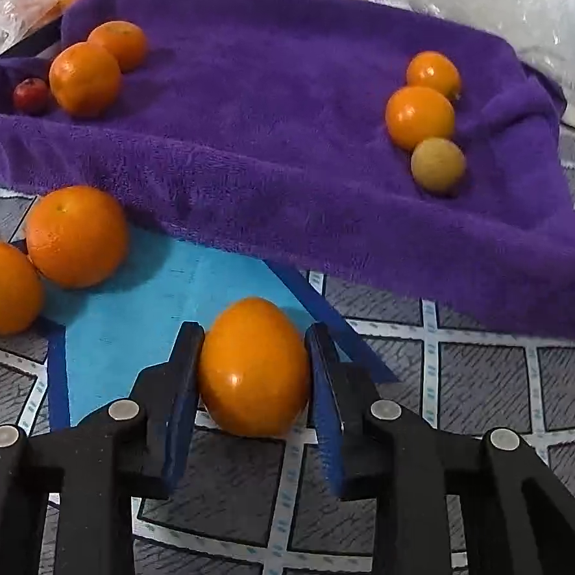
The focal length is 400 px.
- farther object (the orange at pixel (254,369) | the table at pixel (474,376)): table
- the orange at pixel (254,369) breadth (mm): 29
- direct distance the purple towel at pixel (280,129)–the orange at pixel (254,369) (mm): 127
